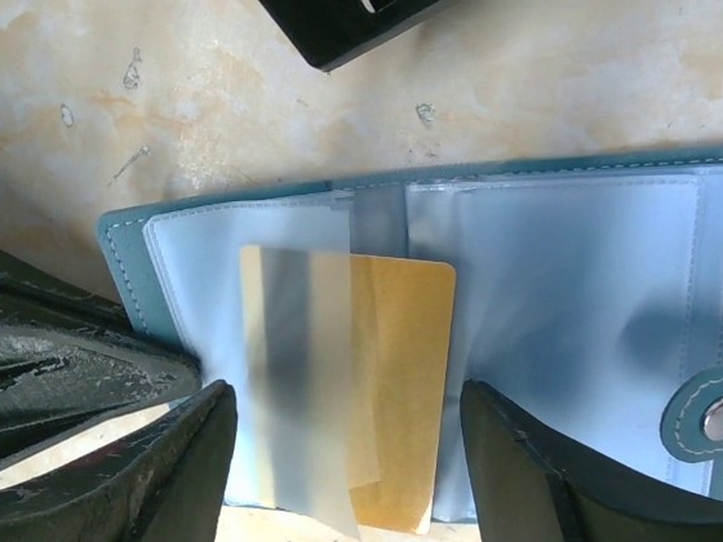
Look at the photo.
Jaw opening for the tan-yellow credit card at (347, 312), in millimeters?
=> About 52 mm.
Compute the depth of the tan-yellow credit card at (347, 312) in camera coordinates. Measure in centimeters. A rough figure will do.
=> About 14 cm.
